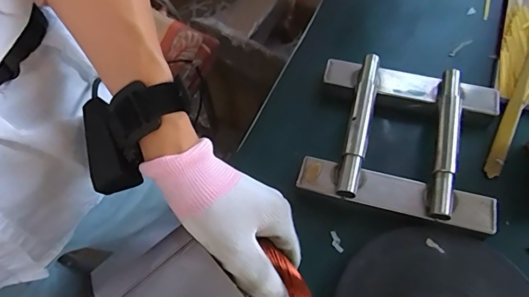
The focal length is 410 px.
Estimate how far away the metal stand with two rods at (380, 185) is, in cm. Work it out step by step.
Opposite edges: (301, 165), (496, 212)
True size: about 22.0 cm
Apparent size = sqrt((496 - 301)^2 + (212 - 165)^2) = 201 px
Distance from the camera = focal length * true size / apparent size = 410 * 22.0 / 201 = 44.9 cm
